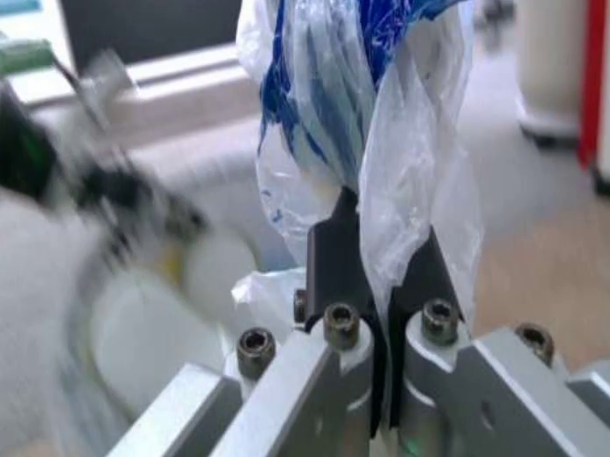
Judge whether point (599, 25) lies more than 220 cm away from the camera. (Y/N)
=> N.
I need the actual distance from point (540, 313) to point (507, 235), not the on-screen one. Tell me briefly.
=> approx 28.9 cm
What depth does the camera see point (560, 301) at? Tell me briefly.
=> Estimated at 78.5 cm.
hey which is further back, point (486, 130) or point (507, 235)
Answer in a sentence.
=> Point (486, 130) is further.
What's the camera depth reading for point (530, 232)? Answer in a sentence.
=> It's roughly 102.9 cm from the lens.
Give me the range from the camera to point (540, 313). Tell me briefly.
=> Estimated at 77.3 cm.
